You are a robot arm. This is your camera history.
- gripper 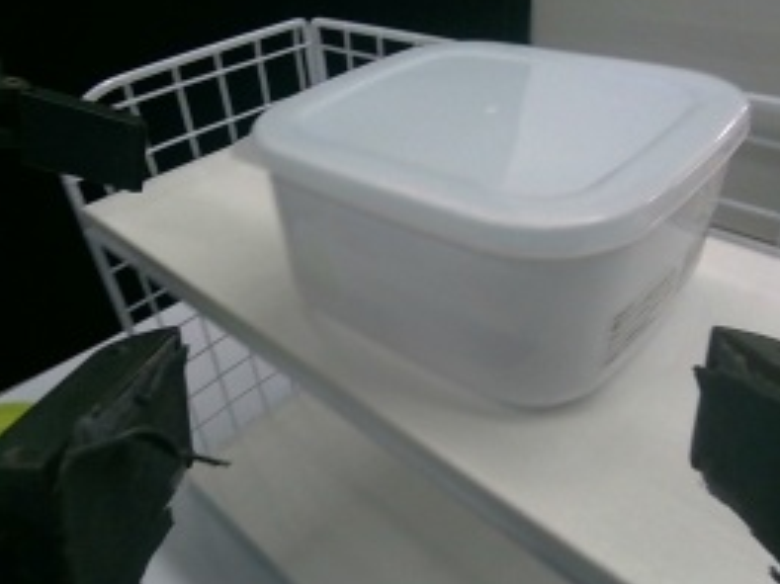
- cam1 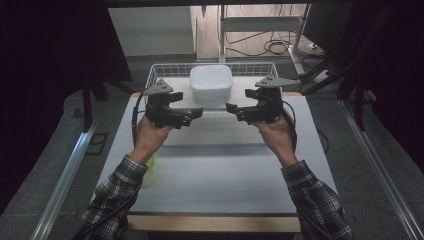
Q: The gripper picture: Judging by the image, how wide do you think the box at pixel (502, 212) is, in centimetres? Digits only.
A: 12.7
